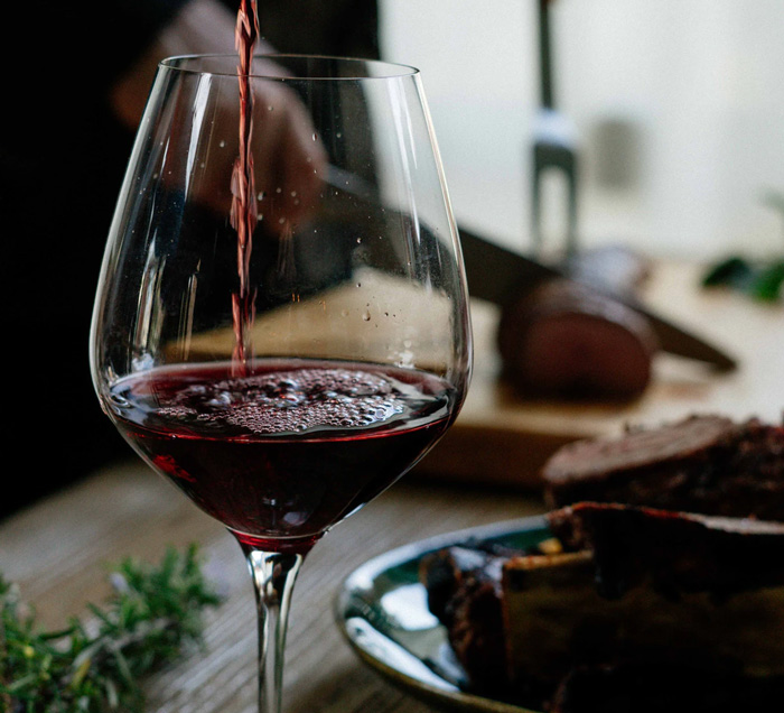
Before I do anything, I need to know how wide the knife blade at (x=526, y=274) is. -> 3.4cm.
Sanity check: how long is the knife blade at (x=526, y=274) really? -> 26.7cm.
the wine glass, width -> 10.1cm.
